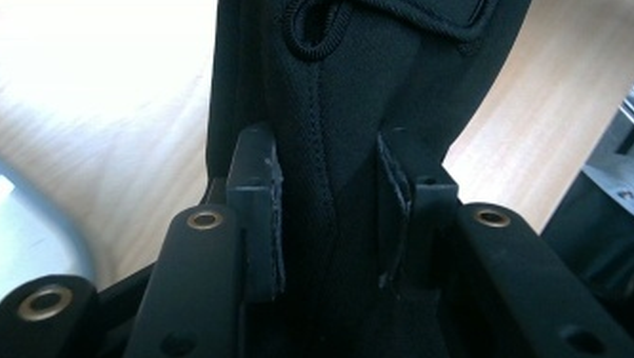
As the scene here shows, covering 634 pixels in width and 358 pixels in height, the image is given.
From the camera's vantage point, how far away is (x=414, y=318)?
0.326ft

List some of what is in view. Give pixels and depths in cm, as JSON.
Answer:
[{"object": "black fabric", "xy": [368, 58], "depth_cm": 8.2}]

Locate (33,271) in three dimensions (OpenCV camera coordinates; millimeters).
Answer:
(-157, 51, 221)

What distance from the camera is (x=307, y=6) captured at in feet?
0.25

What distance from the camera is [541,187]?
317mm

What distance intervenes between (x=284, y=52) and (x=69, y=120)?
0.710ft

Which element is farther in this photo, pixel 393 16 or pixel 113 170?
pixel 113 170

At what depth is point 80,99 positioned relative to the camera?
9.54 inches

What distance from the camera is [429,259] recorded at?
8.3 cm

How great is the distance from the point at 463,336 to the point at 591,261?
317mm

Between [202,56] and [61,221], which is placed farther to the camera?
[202,56]

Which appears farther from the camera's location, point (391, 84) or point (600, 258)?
point (600, 258)

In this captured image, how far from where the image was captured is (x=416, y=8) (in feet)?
0.27

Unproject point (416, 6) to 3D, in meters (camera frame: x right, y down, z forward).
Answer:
(0.020, -0.035, 0.084)

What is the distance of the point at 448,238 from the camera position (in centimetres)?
7.7

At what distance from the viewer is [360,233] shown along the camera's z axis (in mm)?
96

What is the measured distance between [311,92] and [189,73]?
0.21 meters

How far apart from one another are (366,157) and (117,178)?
7.90 inches
